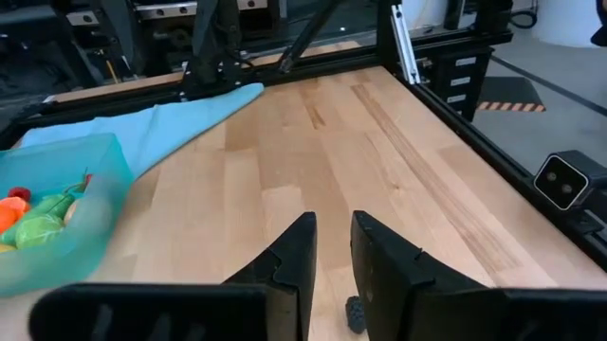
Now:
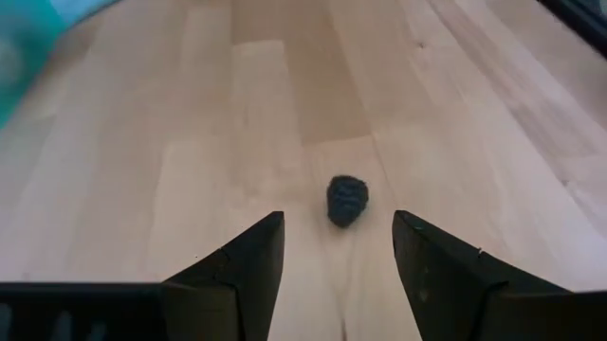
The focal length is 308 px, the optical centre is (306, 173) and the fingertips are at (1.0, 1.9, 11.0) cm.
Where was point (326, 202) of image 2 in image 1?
[345, 316]
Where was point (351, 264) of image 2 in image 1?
out of view
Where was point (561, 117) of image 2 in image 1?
[497, 241]
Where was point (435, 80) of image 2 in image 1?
[409, 214]
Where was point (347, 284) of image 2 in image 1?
out of view
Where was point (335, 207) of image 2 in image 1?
[352, 320]
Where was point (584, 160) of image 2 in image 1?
[513, 270]
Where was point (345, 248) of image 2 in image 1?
out of view
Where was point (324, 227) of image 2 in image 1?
[346, 333]
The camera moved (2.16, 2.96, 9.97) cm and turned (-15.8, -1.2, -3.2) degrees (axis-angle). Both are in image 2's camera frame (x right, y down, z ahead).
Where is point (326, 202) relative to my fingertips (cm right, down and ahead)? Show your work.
In image 1: (345, 316)
Lens distortion: small
Without the rotation = (345, 316) rotated by (15.8, 1.2, 3.2) degrees = (343, 225)
Shift in y = 225 − 202 = 23 px
Pixels from centre = 225 − 173 = 52 px
Depth = (focal length × move down − pixels from centre × move ahead) / shift = (308 × 2.96 − 52 × 9.97) / 23 = (911.68 − 518.44) / 23 = 393.24 / 23 = 17.1 cm
Right of the camera = (x − centre x) × depth / focal length = (326 − 306) × 17.1 / 308 = 1.1 cm
Down from the camera = (y − centre y) × depth / focal length = (202 − 173) × 17.1 / 308 = 1.6 cm
Offset = (right, down, depth) − fingertips = (1.1, 1.6, 17.1) − (1.0, 1.9, 11.0) = (0.1, -0.3, 6.1) cm
Between the fingers? no
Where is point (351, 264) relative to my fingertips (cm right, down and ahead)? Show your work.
In image 1: out of view, so can't triangulate
Depth ≈ 15.3 cm
Right of the camera = (x − centre x) × depth / focal length = (351 − 306) × 15.3 / 308 = 2.2 cm
Down from the camera = (y − centre y) × depth / focal length = (264 − 173) × 15.3 / 308 = 4.5 cm
Offset = (right, down, depth) − fingertips = (2.2, 4.5, 15.3) − (1.0, 1.9, 11.0) = (1.2, 2.6, 4.3) cm
Between the fingers? no
